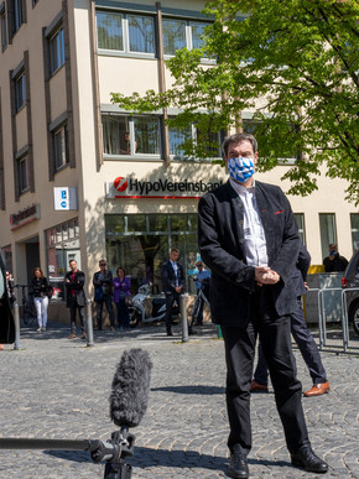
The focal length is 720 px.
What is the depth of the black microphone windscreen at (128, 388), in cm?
313.9
